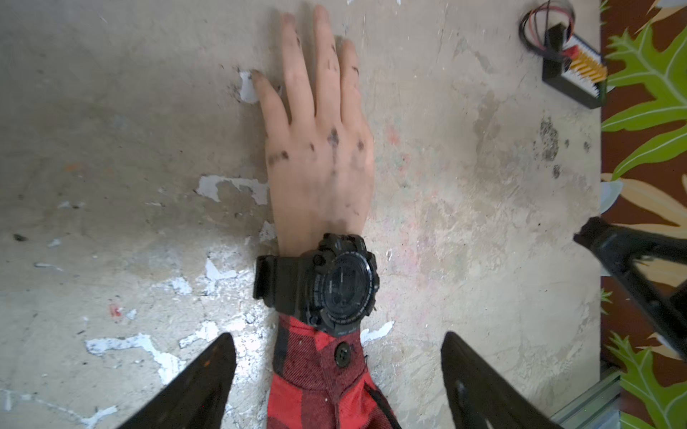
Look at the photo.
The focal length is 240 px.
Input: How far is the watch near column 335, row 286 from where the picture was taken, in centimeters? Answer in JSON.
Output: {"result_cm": 13}
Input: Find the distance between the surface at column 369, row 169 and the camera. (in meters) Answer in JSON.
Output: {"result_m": 0.18}
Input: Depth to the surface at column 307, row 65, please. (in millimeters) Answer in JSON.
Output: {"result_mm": 193}
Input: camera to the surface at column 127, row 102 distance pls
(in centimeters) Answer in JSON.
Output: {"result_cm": 15}
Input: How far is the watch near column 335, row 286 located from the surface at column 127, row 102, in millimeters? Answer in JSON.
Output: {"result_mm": 163}
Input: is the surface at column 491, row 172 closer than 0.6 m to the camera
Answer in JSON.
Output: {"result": true}
